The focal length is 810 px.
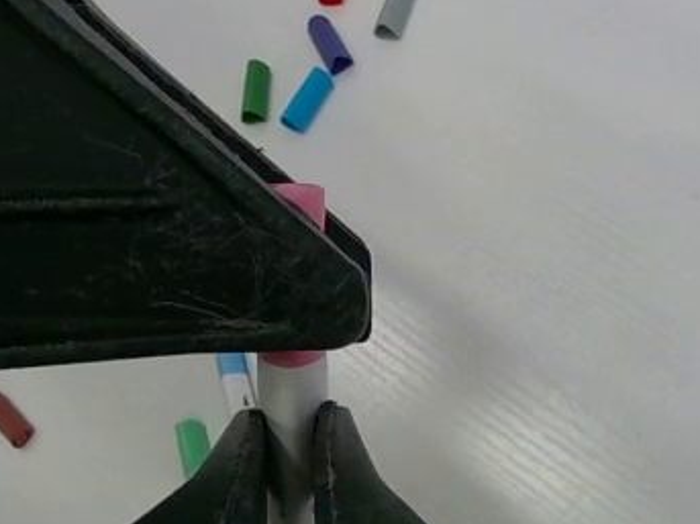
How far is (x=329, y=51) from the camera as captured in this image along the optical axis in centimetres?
39.2

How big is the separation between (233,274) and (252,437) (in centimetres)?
2.6

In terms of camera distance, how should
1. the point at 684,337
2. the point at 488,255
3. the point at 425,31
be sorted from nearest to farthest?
the point at 684,337 → the point at 488,255 → the point at 425,31

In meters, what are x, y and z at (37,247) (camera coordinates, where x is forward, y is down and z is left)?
(0.120, -0.002, 0.047)

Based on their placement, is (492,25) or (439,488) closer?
(439,488)

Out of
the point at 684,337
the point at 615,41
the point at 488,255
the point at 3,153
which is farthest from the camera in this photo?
the point at 615,41

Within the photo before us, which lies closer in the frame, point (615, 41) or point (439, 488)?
point (439, 488)

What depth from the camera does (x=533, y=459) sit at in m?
0.299

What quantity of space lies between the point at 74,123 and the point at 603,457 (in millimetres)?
238

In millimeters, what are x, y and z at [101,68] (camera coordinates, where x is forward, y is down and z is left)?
(115, -27, 35)

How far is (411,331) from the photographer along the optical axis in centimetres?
33.3

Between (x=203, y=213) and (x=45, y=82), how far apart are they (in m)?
0.029

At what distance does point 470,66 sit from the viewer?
1.229 ft

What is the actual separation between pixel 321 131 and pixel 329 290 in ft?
0.867

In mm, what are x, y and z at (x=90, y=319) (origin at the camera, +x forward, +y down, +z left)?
(123, 9, 40)

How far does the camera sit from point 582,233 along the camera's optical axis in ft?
1.076

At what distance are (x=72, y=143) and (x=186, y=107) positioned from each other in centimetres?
2.0

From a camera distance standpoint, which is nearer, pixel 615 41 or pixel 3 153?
pixel 3 153

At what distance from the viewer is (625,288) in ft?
1.031

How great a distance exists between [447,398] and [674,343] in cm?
8.7

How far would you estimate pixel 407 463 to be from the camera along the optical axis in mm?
312

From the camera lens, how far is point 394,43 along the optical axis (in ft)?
1.285

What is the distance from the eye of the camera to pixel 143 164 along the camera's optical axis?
0.395ft
